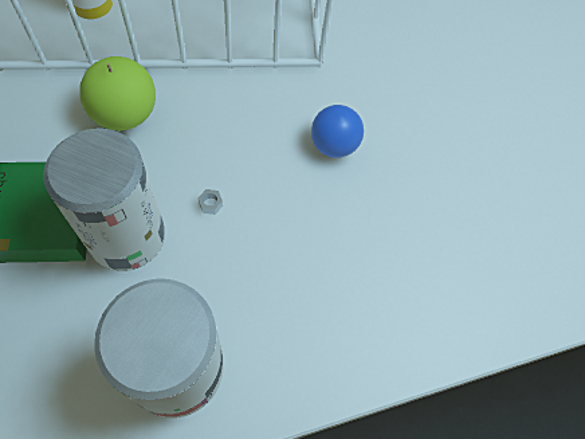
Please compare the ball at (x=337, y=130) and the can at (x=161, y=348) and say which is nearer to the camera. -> can
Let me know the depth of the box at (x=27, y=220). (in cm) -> 45.2
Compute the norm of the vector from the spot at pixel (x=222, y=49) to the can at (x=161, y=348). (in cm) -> 35.2
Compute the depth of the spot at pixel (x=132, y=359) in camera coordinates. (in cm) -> 33.3
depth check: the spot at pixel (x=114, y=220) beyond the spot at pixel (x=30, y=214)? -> No.
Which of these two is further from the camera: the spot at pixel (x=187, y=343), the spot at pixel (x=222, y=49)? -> spot at pixel (x=222, y=49)
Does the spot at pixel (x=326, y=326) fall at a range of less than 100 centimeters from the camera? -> Yes.
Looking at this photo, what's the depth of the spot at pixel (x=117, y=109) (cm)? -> 48.1
